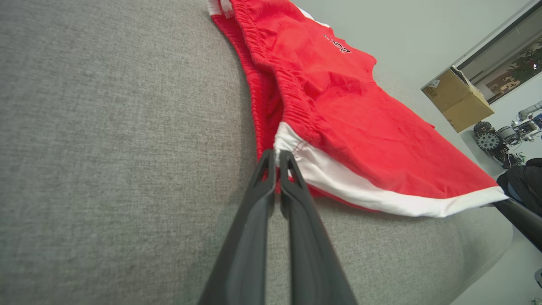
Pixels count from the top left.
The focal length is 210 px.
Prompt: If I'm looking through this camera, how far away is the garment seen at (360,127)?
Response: 8.5 inches

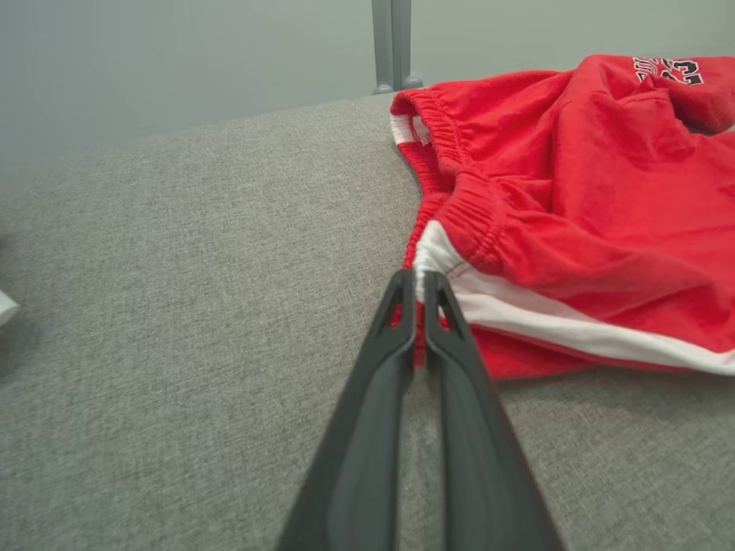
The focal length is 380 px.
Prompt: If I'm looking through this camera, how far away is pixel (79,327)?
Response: 6.4 inches

